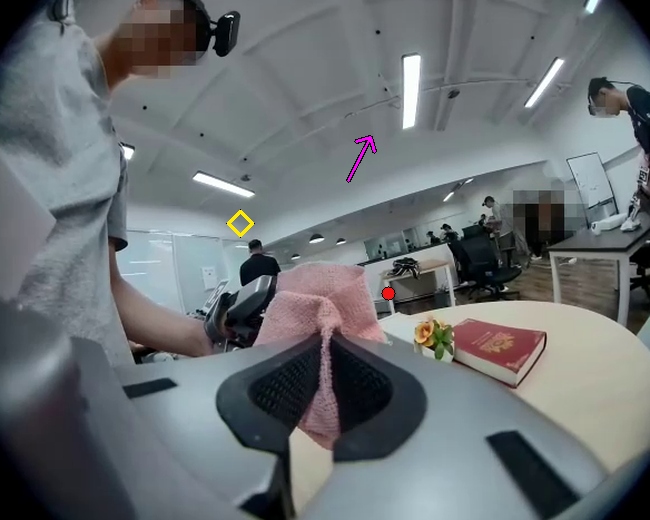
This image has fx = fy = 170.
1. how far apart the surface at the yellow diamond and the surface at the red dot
roughly 4.13m
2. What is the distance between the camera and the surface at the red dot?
roughly 2.42m
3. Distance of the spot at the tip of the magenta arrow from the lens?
roughly 3.20m
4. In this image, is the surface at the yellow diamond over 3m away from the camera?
yes
